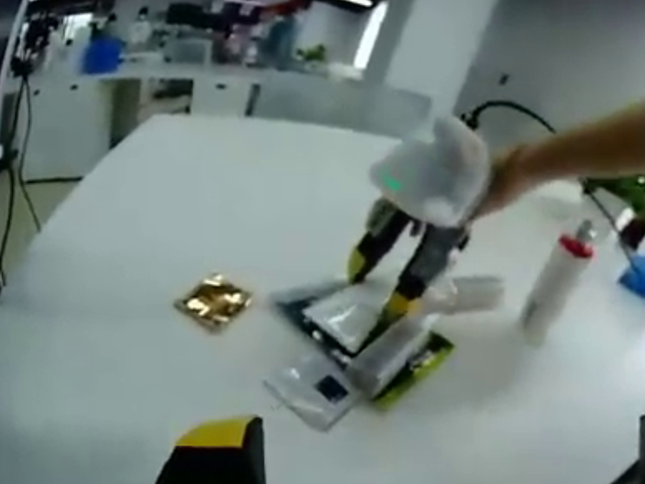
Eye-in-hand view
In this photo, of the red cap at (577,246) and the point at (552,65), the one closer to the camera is the red cap at (577,246).
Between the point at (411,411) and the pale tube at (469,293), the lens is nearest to the point at (411,411).
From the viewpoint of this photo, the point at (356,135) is 111.0 centimetres away.
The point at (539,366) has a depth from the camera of 30.9 centimetres.
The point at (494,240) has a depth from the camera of 58.2 centimetres.
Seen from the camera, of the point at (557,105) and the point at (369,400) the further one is the point at (557,105).
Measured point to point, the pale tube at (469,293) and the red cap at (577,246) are 13.5 centimetres apart.
